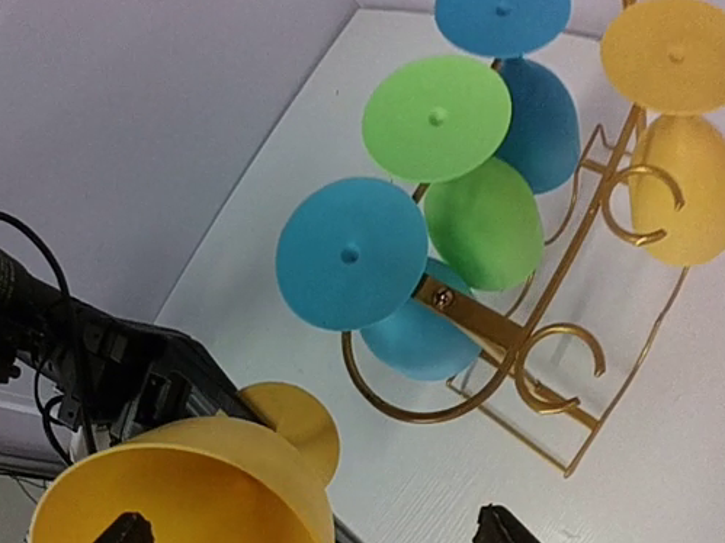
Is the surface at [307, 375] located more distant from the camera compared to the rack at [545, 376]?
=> yes
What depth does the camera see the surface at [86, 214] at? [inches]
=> about 26.4 in
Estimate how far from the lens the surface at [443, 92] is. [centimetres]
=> about 23.5 cm
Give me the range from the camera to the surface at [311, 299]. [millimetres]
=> about 229 mm
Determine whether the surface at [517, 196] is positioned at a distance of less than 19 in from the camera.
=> yes
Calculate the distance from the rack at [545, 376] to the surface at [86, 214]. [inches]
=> about 26.1 in
